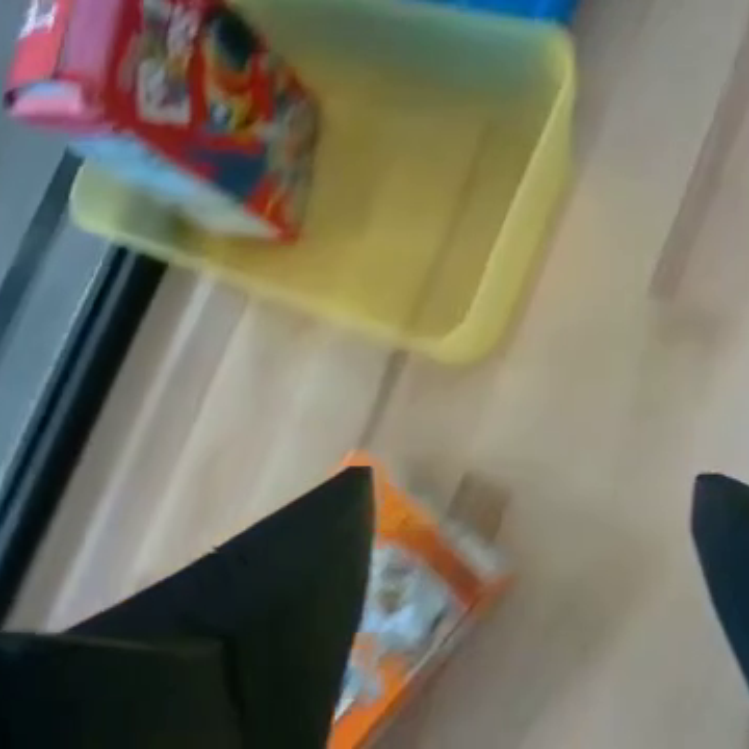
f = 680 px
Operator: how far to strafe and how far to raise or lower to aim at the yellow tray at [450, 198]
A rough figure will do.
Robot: left by 1 inch and up by 1 inch
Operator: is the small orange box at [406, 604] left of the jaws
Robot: yes
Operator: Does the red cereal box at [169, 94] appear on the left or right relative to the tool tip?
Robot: left
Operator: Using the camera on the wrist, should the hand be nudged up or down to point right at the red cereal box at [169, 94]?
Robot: up
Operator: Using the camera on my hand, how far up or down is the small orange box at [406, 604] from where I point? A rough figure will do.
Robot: down by 4 inches
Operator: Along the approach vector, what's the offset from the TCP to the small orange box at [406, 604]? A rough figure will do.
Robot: about 4 inches
